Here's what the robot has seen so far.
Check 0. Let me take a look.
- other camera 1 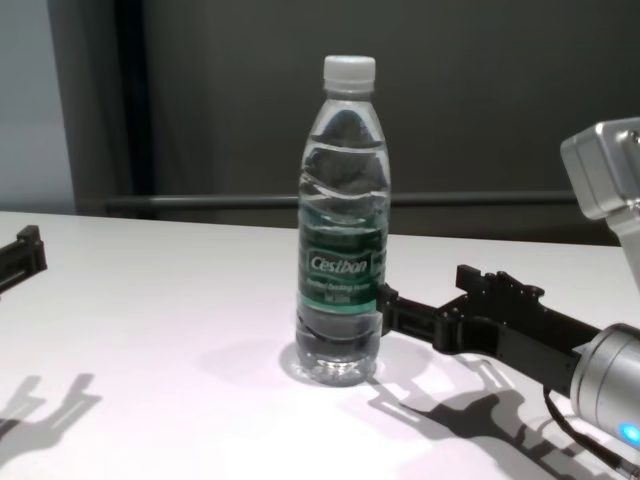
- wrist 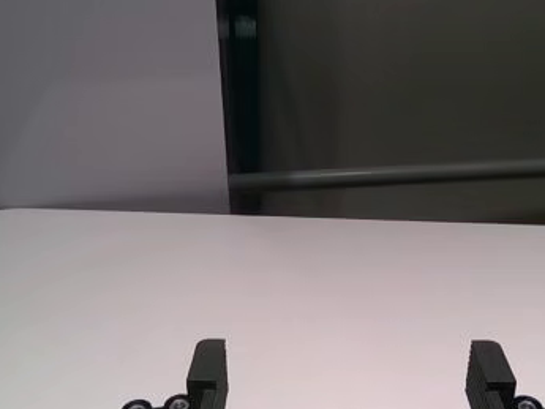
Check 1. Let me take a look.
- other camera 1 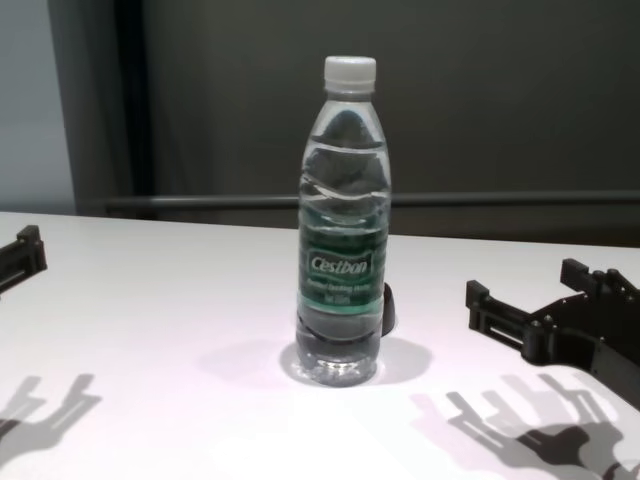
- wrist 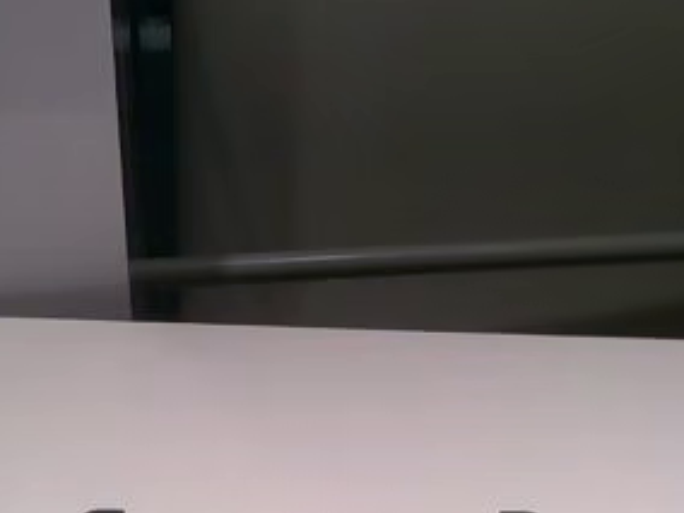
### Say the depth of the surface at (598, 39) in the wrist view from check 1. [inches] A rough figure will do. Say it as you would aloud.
Thirty-seven inches

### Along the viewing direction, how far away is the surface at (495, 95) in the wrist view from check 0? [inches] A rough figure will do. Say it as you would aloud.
Thirty-six inches

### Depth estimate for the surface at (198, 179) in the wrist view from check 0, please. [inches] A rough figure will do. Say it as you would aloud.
Twenty-three inches

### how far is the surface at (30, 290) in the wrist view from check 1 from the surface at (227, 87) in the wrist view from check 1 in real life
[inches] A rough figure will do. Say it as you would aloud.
Sixteen inches

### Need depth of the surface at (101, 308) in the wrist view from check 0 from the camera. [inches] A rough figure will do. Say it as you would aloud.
Seventeen inches

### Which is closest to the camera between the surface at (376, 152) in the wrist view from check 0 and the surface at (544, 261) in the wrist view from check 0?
The surface at (544, 261) in the wrist view from check 0

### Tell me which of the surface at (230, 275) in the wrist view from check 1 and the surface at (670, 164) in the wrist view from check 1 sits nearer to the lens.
The surface at (230, 275) in the wrist view from check 1

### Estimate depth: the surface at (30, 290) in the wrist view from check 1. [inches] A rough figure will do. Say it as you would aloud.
Twenty-three inches

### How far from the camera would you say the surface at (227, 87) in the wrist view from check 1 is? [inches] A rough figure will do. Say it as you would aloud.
Thirty-six inches

